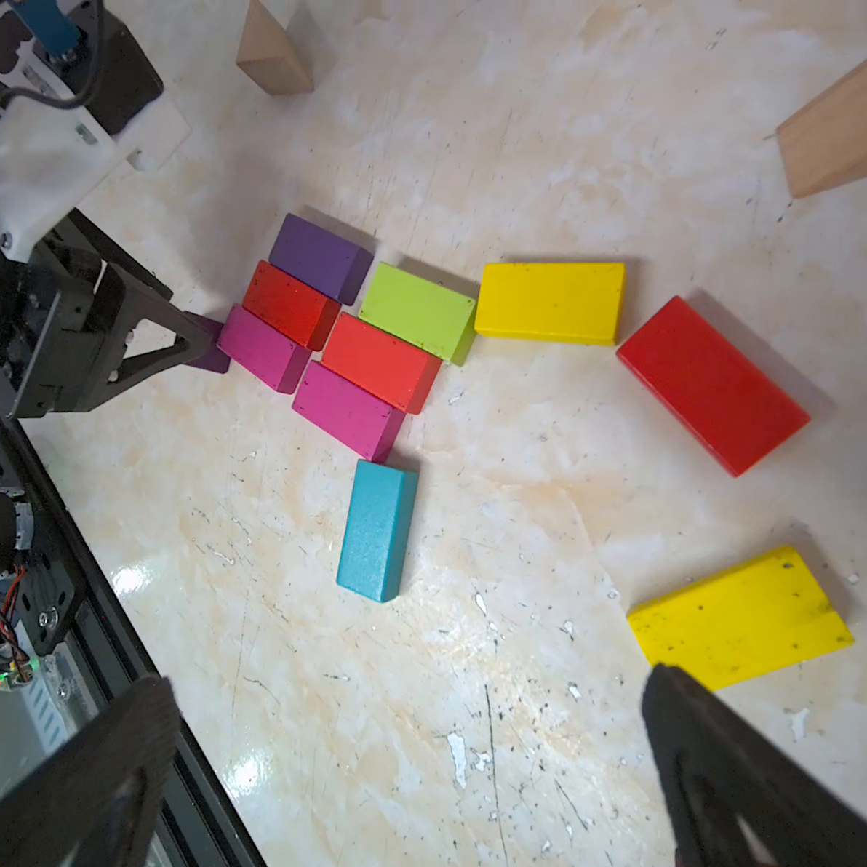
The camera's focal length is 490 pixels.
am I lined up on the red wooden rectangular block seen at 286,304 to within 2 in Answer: no
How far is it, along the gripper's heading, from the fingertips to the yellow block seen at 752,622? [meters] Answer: 0.060 m
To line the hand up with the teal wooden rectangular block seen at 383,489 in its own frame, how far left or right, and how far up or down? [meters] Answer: 0.013 m to the left and 0.049 m down
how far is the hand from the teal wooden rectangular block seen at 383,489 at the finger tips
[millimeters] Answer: 149 mm
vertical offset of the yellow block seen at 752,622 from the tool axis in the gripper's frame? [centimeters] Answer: 4.6 cm down
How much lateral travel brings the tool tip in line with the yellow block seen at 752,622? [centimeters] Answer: 11.8 cm to the right
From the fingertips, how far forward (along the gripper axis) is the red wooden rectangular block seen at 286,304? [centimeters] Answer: 21.9 cm
